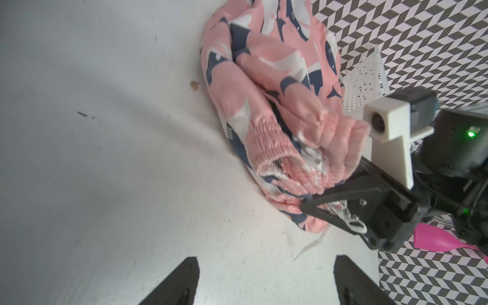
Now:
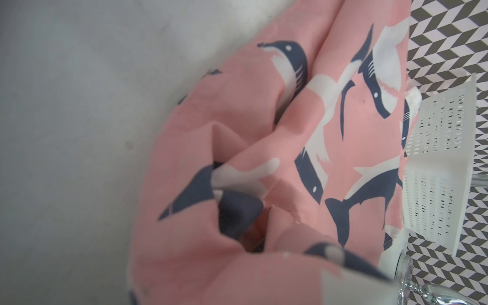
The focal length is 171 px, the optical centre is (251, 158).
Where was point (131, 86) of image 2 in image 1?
[164, 87]
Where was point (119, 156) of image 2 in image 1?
[165, 114]
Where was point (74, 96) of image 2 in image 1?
[148, 92]
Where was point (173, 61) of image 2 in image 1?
[176, 74]
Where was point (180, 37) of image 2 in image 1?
[177, 64]
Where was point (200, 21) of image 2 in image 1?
[183, 55]
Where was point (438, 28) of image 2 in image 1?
[342, 16]
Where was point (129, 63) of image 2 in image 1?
[162, 78]
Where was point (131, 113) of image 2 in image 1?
[166, 97]
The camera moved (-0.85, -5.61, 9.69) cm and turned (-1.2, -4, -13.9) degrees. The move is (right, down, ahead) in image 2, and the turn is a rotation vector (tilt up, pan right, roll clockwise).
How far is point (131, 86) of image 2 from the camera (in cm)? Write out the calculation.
In image 1: (164, 87)
Lens distortion: small
Corrected for the turn = (164, 87) rotated by (1.2, 4, 13.9) degrees = (197, 68)
Disparity in x = 197 - 131 = 66 px
Pixels from centre = 197 - 251 = -54 px
Depth = (focal length * move right - pixels from centre * move ahead) / disparity = (171 * (-0.85) - (-54) * 9.69) / 66 = (-145.35 - (-523.26)) / 66 = 377.91 / 66 = 5.7 cm
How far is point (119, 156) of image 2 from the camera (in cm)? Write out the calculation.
In image 1: (165, 114)
Lens distortion: small
Corrected for the turn = (165, 114) rotated by (1.2, 4, 13.9) degrees = (192, 94)
Disparity in x = 192 - 119 = 73 px
Pixels from centre = 192 - 251 = -59 px
Depth = (focal length * move right - pixels from centre * move ahead) / disparity = (171 * (-0.85) - (-59) * 9.69) / 73 = (-145.35 - (-571.71)) / 73 = 426.36 / 73 = 5.8 cm
